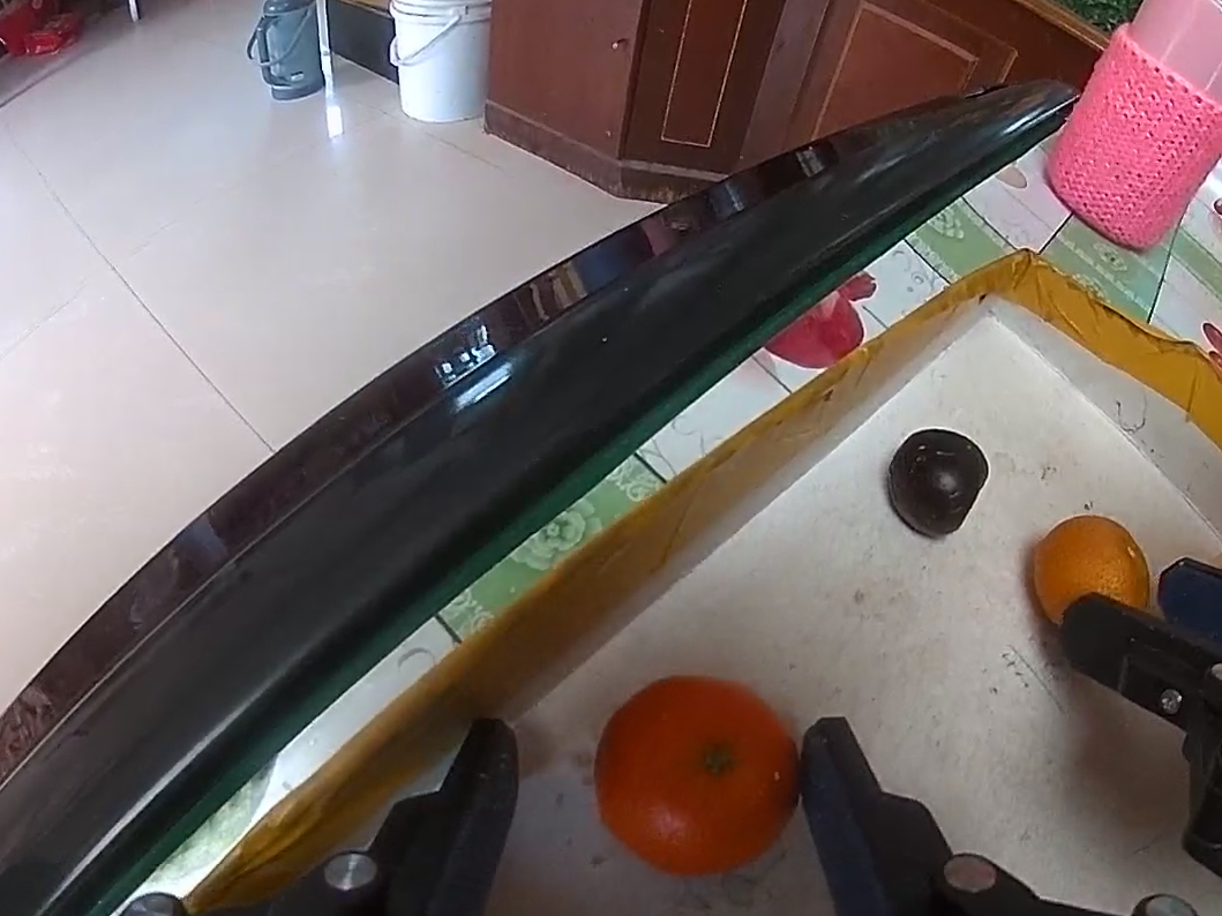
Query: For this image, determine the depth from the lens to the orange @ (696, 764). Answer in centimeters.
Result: 10.6 cm from the camera.
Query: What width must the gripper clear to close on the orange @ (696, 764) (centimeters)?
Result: About 3.3 cm.
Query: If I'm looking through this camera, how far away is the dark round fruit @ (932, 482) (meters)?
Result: Maybe 0.155 m.
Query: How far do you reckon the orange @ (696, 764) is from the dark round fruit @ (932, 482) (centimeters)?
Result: My estimate is 9.0 cm.
